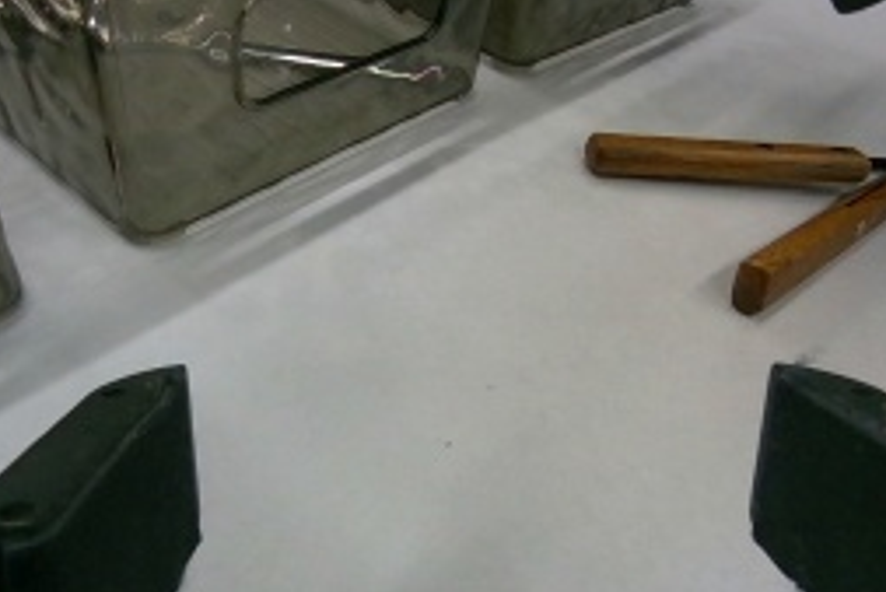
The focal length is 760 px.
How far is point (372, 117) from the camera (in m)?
0.25
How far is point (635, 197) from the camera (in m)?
0.26
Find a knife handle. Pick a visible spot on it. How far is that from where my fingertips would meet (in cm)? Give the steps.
Where the fingertips would meet: pixel (481, 405), depth ≈ 11.4 cm
Knife handle: pixel (632, 155), depth ≈ 25.7 cm
Forward = object depth - fingertip depth = 25.7 - 11.4 = 14.3 cm
Right of the fingertips ≈ 6.3 cm
Down from the fingertips ≈ -7.5 cm
Straight-line distance = √(forward² + right² + down²) = √(14.3² + 6.3² + (-7.5)²) = 17.3 cm
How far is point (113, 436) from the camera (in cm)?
7.7
